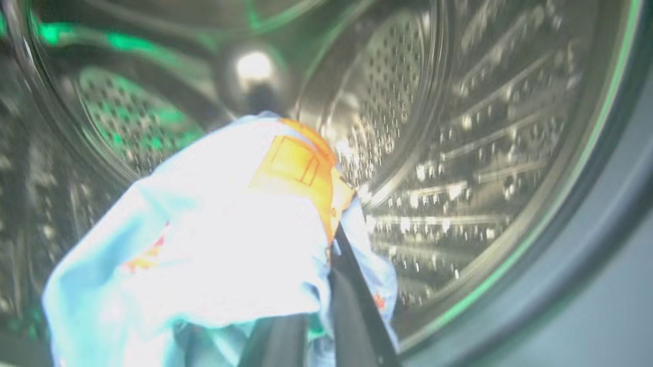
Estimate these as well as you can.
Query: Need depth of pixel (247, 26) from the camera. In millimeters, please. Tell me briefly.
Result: Looking through the camera, pixel (247, 26) is about 280 millimeters away.
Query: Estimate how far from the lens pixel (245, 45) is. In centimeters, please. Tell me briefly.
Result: The distance between the lens and pixel (245, 45) is 29.2 centimeters.
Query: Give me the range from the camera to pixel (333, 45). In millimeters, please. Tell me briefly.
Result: Pixel (333, 45) has a depth from the camera of 304 millimeters.
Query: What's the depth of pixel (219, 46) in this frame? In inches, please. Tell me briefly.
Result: The depth of pixel (219, 46) is 11.4 inches.
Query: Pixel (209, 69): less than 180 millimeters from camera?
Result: No
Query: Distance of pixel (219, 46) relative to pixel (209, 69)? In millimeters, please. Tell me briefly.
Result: Pixel (209, 69) and pixel (219, 46) sit about 31 millimeters from each other.
